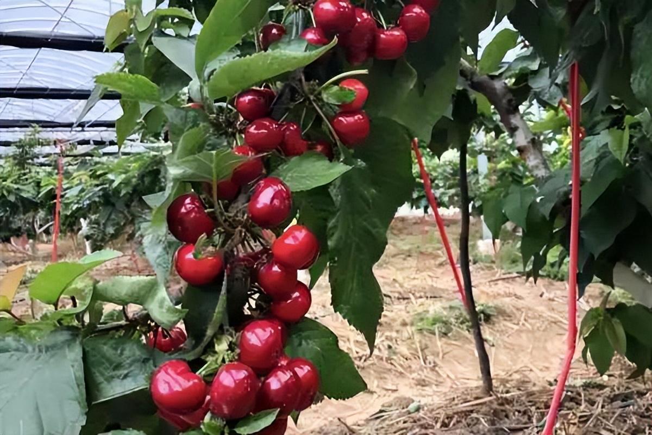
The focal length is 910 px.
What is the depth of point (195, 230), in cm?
45.3
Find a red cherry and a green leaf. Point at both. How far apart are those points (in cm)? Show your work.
Red cherry: pixel (233, 391), depth ≈ 42.7 cm
Green leaf: pixel (258, 68), depth ≈ 45.0 cm
Gap in the image plane ≈ 15.6 cm
Depth gap = 45.0 − 42.7 = 2.3 cm
Straight-line distance = √(gap in the image plane² + depth gap²) = √(15.6² + 2.3²) = 15.8 cm
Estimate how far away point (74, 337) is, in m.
0.459
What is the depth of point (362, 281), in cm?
51.0
